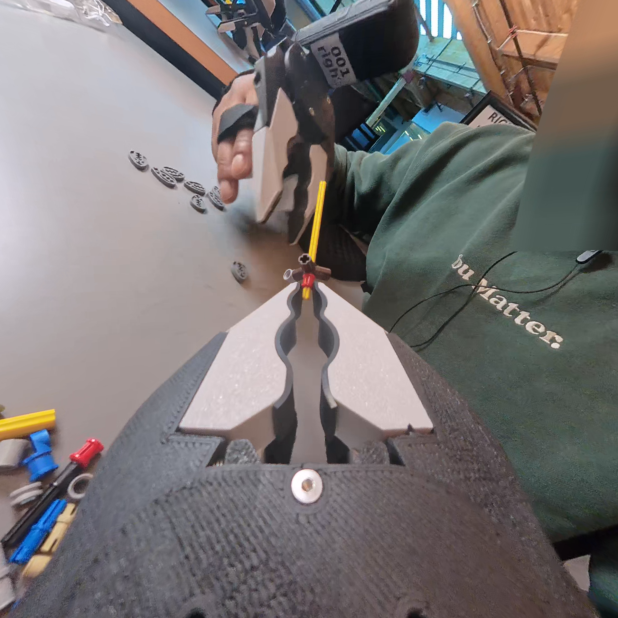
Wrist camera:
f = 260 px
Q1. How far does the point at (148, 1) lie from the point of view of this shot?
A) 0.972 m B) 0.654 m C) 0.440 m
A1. C

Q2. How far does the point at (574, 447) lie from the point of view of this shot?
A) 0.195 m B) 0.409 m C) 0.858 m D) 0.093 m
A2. A

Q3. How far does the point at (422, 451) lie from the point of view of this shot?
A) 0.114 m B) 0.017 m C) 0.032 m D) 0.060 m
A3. D

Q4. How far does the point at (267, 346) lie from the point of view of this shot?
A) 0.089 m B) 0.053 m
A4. A

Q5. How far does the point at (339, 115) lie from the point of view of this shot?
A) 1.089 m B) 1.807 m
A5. A

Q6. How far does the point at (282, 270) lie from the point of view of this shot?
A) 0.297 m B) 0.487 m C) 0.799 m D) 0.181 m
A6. A

